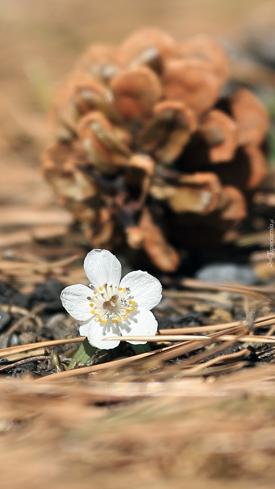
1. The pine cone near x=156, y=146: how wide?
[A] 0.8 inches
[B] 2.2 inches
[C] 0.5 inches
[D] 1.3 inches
B
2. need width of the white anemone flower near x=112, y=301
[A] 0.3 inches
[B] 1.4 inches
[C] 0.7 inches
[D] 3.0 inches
C
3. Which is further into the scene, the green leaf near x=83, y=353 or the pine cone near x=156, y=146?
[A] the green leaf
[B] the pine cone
B
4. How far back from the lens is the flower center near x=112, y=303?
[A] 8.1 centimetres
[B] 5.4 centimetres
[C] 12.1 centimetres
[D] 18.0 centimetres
C
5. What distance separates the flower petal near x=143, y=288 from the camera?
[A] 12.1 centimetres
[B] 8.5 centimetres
A
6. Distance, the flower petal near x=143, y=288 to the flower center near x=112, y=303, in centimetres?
0.6 centimetres.
